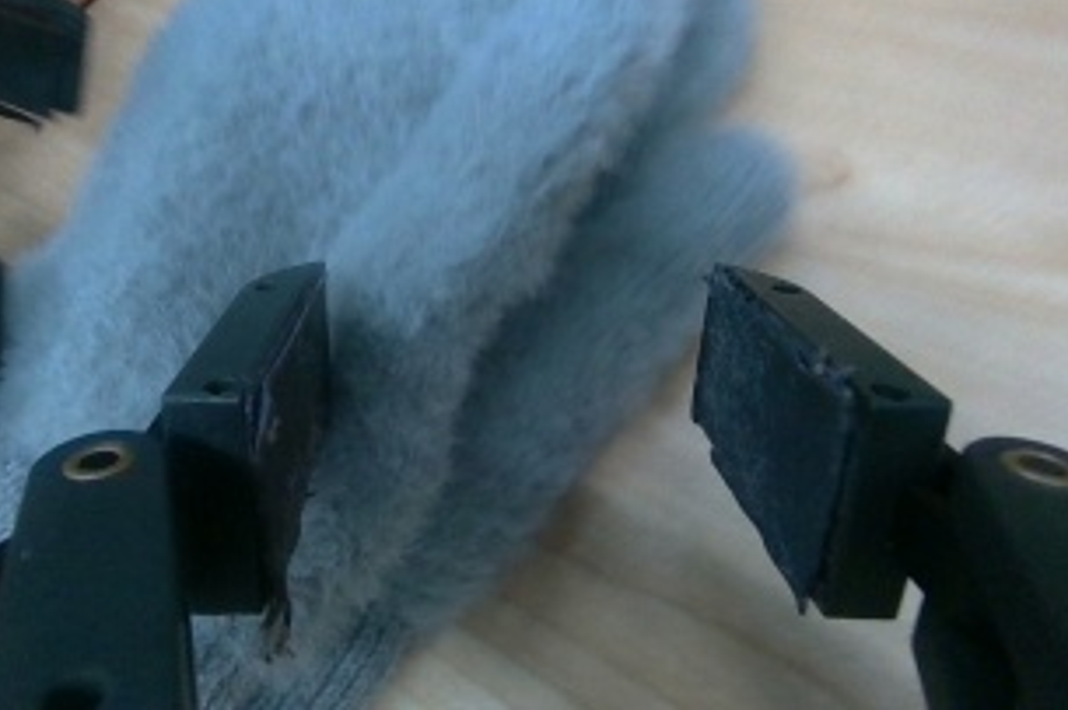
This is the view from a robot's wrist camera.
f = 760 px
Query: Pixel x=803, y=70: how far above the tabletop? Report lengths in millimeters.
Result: 0 millimetres
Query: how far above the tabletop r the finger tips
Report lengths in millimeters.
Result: 46 millimetres
